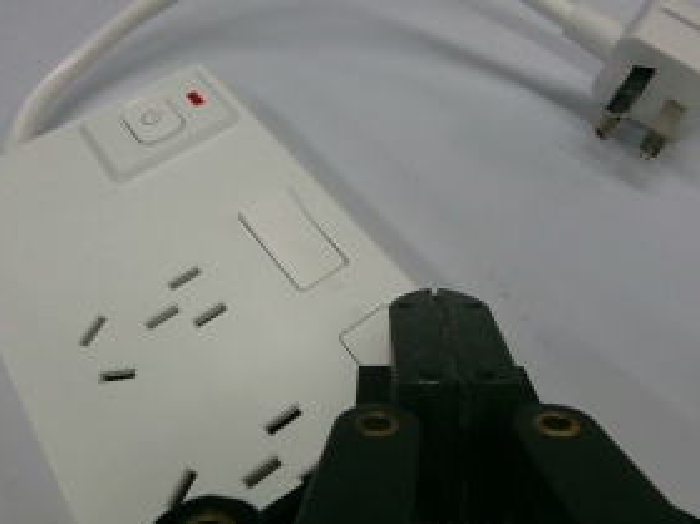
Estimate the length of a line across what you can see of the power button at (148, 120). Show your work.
Real span ~ 1.3 cm
Edges: (132, 132), (169, 107)
Span in the image = sqrt((169 - 132)**2 + (132 - 107)**2) = 45 px
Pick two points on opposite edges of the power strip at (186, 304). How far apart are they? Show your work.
Real span ~ 8.4 cm
Edges: (16, 386), (356, 224)
Span in the image = sqrt((356 - 16)**2 + (386 - 224)**2) = 377 px
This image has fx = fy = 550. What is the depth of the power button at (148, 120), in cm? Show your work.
Distance = focal length * real span / span in the image = 550 * 1.3 / 45 = 15.9 cm
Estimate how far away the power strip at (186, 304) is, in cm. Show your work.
Distance = focal length * real span / span in the image = 550 * 8.4 / 377 = 12.3 cm
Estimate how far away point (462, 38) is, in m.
0.21
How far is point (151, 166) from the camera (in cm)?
14.8
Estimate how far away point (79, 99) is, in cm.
19.9
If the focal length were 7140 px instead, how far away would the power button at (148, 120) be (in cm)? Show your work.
Distance = focal length * real span / span in the image = 7140 * 1.3 / 45 = 206.3 cm
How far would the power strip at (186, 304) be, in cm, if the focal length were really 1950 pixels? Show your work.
Distance = focal length * real span / span in the image = 1950 * 8.4 / 377 = 43.4 cm
